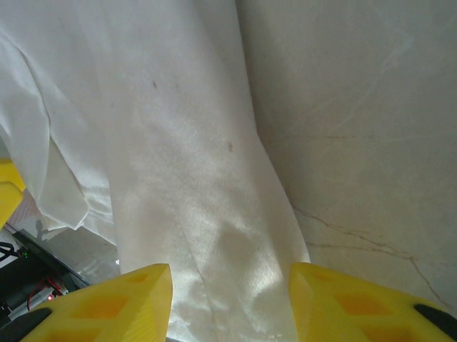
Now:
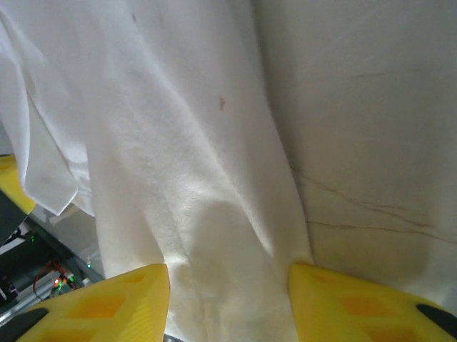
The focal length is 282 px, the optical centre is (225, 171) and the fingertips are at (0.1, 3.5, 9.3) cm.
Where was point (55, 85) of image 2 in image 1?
[71, 118]
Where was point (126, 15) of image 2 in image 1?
[147, 82]
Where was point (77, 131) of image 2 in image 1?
[91, 159]
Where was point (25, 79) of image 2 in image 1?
[45, 111]
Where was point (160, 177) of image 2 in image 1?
[176, 206]
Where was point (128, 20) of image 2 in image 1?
[150, 86]
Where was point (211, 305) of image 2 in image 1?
[221, 315]
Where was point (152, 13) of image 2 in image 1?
[169, 82]
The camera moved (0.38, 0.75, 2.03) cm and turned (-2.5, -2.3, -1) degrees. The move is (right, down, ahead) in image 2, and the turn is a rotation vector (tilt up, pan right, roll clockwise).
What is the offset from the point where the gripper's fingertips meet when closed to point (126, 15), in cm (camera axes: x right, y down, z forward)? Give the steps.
Same point in image 1: (147, 82)
Lens distortion: small
Without the rotation = (147, 82) rotated by (2.5, 2.3, 1) degrees = (160, 68)
Parallax in y = 68 - 15 = 53 px
Pixels from centre = 68 - 171 = -103 px
Depth = (focal length * move down - pixels from centre * move ahead) / parallax = (282 * 0.75 - (-103) * 2.03) / 53 = (211.5 - (-209.09)) / 53 = 420.59 / 53 = 7.9 cm
Right of the camera = (x - centre x) * depth / focal length = (126 - 225) * 7.9 / 282 = -2.8 cm
Down from the camera = (y - centre y) * depth / focal length = (15 - 171) * 7.9 / 282 = -4.4 cm
From the fingertips = (right, down, depth) - fingertips = (-2.8, -4.4, 7.9) - (0.1, 3.5, 9.3) = (-2.9, -7.9, -1.4) cm
Between the fingers? no
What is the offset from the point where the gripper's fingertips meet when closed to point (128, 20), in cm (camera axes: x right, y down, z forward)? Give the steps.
Same point in image 1: (150, 86)
Lens distortion: small
Without the rotation = (150, 86) rotated by (2.5, 2.3, 1) degrees = (163, 72)
Parallax in y = 72 - 20 = 52 px
Pixels from centre = 72 - 171 = -99 px
Depth = (focal length * move down - pixels from centre * move ahead) / parallax = (282 * 0.75 - (-99) * 2.03) / 52 = (211.5 - (-200.97)) / 52 = 412.47 / 52 = 7.9 cm
Right of the camera = (x - centre x) * depth / focal length = (128 - 225) * 7.9 / 282 = -2.7 cm
Down from the camera = (y - centre y) * depth / focal length = (20 - 171) * 7.9 / 282 = -4.2 cm
From the fingertips = (right, down, depth) - fingertips = (-2.7, -4.2, 7.9) - (0.1, 3.5, 9.3) = (-2.8, -7.7, -1.4) cm
Between the fingers? no
